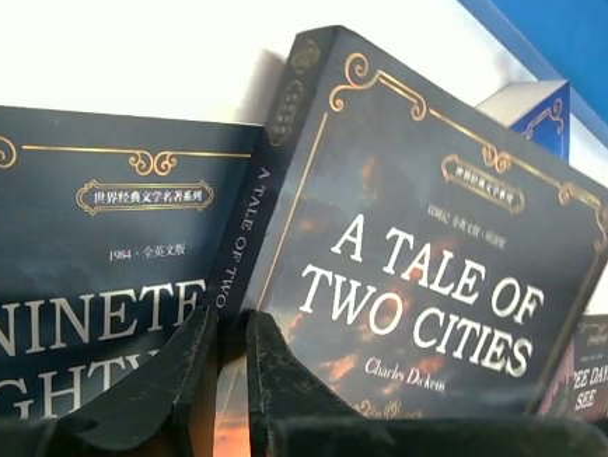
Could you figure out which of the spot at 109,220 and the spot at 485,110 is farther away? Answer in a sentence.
Of the spot at 109,220 and the spot at 485,110, the one with the larger depth is the spot at 485,110.
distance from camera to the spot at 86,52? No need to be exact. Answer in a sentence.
The z-distance from the camera to the spot at 86,52 is 0.13 m.
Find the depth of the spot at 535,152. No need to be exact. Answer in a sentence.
The spot at 535,152 is at a depth of 0.18 m.
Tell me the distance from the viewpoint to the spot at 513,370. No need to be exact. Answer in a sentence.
The camera sees the spot at 513,370 at a depth of 0.21 m.
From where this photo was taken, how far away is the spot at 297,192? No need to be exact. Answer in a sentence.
The camera sees the spot at 297,192 at a depth of 0.14 m.
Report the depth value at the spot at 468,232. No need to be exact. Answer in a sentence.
In this image, the depth of the spot at 468,232 is roughly 0.18 m.
